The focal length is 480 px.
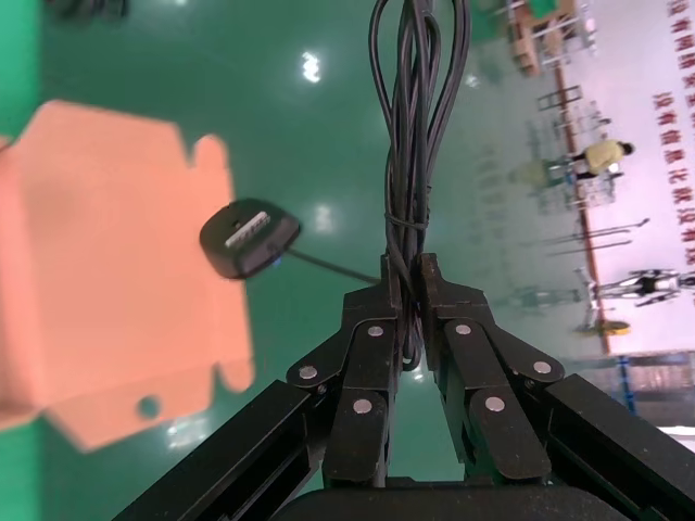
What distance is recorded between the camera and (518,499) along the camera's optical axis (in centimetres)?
6.4

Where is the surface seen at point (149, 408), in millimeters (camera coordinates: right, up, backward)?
(-201, -152, -495)

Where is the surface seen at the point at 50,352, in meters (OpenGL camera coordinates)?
(-0.257, -0.080, -0.426)

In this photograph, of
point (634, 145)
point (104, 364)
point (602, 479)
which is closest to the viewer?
point (602, 479)

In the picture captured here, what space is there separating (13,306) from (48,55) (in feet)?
0.89

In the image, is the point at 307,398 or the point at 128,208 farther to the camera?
the point at 128,208

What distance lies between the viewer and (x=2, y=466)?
0.42 metres

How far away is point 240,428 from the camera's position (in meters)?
0.09

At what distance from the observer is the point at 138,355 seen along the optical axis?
1.591ft

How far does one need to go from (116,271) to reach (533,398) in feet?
1.52

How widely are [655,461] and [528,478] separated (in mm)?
21

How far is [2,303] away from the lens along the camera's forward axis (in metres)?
0.43

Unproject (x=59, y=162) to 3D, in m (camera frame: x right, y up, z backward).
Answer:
(-0.269, 0.092, -0.461)

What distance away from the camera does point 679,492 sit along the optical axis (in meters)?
0.07

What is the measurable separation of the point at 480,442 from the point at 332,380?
34 mm

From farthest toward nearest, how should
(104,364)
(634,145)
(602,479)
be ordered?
(634,145) → (104,364) → (602,479)

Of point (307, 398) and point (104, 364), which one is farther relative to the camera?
point (104, 364)

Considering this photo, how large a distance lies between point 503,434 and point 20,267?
458mm

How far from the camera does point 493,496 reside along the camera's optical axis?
65 millimetres

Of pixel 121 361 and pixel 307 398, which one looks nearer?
pixel 307 398

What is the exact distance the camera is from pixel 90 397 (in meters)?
0.46

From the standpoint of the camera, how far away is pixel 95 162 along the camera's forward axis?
0.49 meters

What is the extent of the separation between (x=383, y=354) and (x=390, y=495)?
41 millimetres
